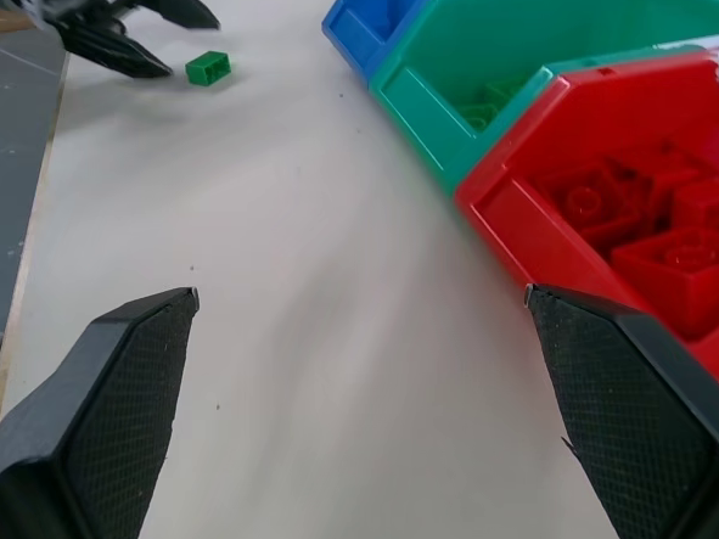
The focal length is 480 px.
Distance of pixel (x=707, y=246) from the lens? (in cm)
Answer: Approximately 16.1cm.
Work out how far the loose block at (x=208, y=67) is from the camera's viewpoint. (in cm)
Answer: Approximately 36.0cm.
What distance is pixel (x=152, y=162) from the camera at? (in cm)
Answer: Approximately 29.7cm.
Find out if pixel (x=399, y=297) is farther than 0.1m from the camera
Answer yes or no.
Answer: Yes.
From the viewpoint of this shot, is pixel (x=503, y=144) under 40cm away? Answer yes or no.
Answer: Yes.
